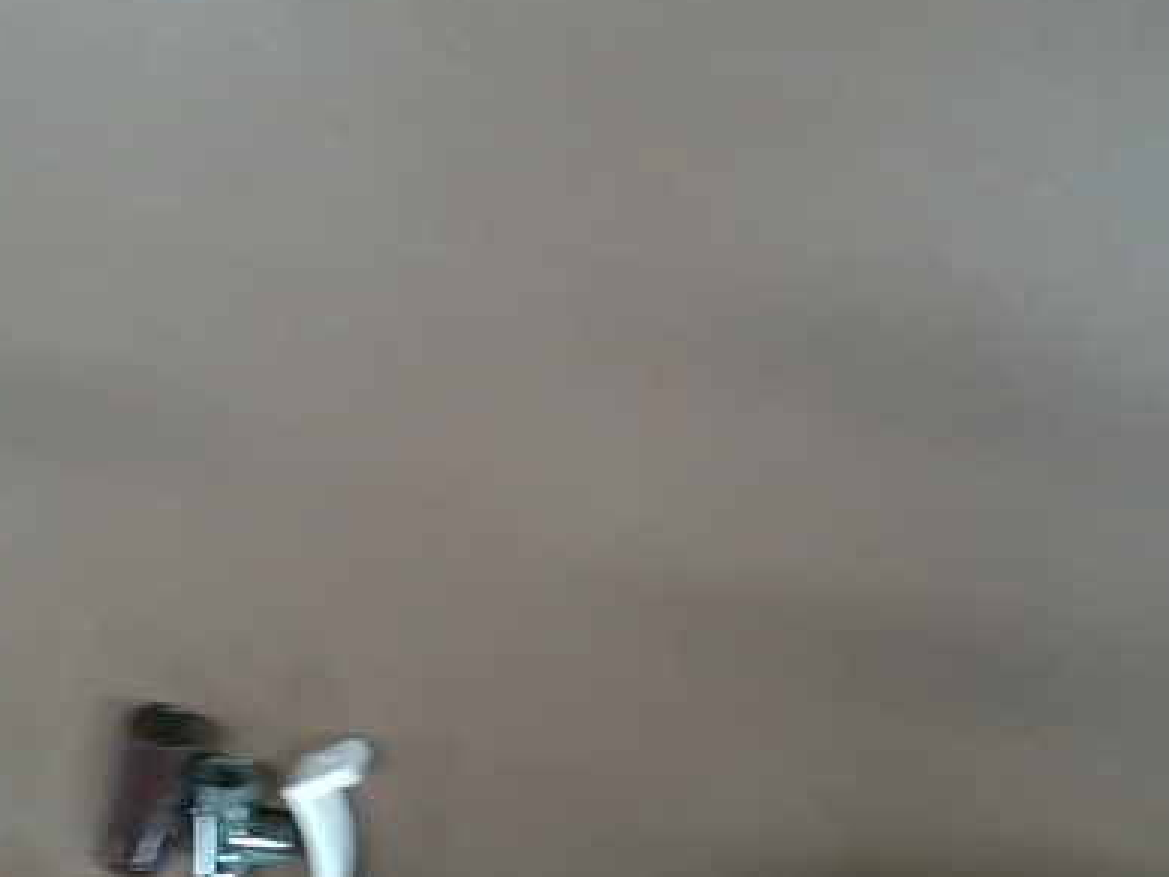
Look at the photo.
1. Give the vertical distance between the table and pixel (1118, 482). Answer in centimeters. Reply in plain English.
Measured up from the table, pixel (1118, 482) is at 0.0 centimeters.
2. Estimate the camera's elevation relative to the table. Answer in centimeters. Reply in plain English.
The lens's height over the table is 40.8 centimeters.
